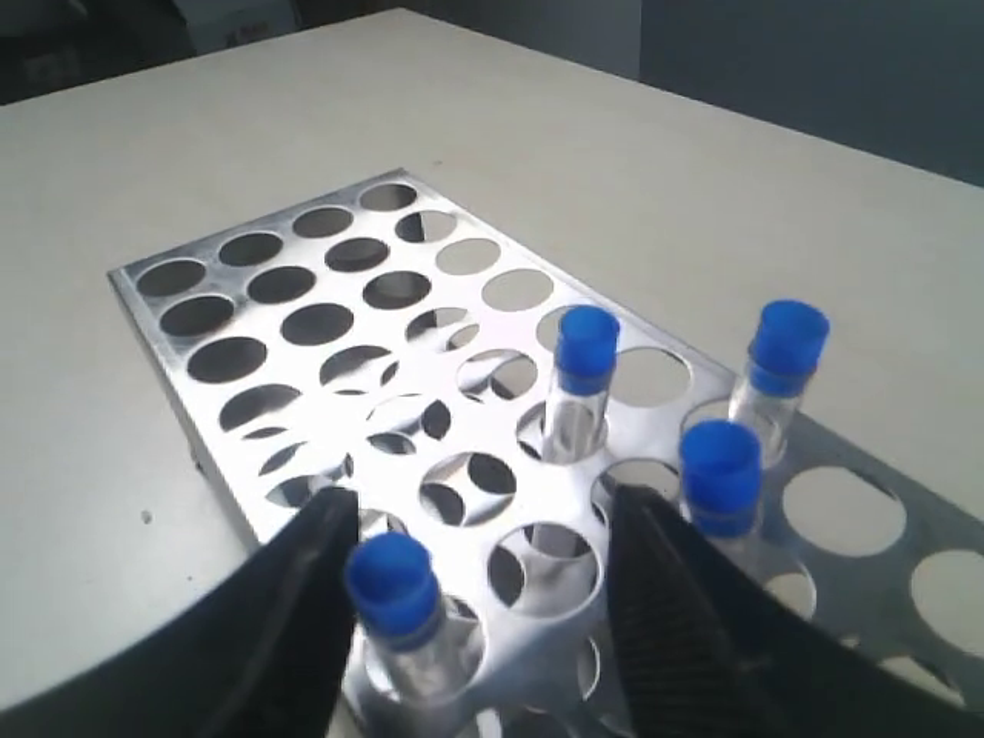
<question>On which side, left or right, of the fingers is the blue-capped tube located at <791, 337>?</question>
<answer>Right.</answer>
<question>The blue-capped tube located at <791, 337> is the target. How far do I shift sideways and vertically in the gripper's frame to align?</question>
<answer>55 millimeters to the right, then 24 millimeters up.</answer>
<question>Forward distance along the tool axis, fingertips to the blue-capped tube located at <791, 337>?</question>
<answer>26 millimeters.</answer>
